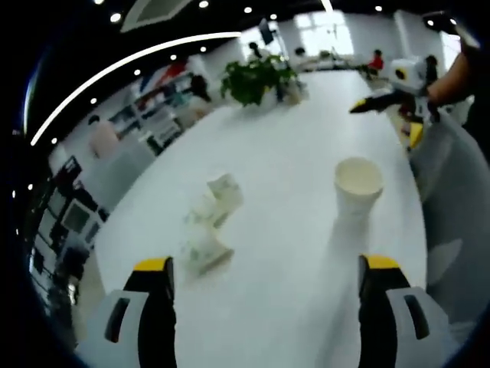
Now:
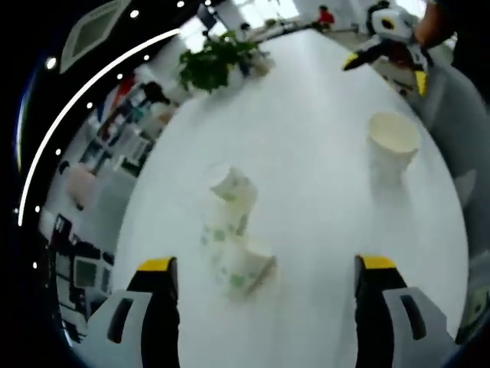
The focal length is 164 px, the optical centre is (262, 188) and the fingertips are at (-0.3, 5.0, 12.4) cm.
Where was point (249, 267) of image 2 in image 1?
[208, 247]
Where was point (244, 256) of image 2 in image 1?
[210, 241]
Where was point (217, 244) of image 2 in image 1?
[194, 226]
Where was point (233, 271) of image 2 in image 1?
[195, 245]
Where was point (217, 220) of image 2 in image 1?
[202, 208]
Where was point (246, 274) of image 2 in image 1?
[204, 251]
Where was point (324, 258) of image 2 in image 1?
[270, 266]
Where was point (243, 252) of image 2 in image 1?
[210, 238]
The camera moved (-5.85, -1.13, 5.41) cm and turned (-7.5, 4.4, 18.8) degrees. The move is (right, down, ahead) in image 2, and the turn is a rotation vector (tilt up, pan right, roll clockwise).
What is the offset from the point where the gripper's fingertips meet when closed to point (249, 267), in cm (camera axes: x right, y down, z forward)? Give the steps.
Same point in image 1: (208, 247)
Lens distortion: too large to triangulate
Depth ≈ 19.2 cm
Right of the camera ≈ -1.6 cm
Down from the camera ≈ 10.1 cm
From the fingertips = (right, down, depth) − fingertips = (-1.6, 10.1, 19.2) − (-0.3, 5.0, 12.4) = (-1.3, 5.1, 6.8) cm
Would the fingertips close on that exact spot? no
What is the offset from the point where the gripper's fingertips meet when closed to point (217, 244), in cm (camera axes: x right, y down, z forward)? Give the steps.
Same point in image 1: (194, 226)
Lens distortion: too large to triangulate
Depth ≈ 22.5 cm
Right of the camera ≈ -6.7 cm
Down from the camera ≈ 8.3 cm
From the fingertips = (right, down, depth) − fingertips = (-6.7, 8.3, 22.5) − (-0.3, 5.0, 12.4) = (-6.4, 3.3, 10.1) cm
Would the fingertips close on that exact spot? no
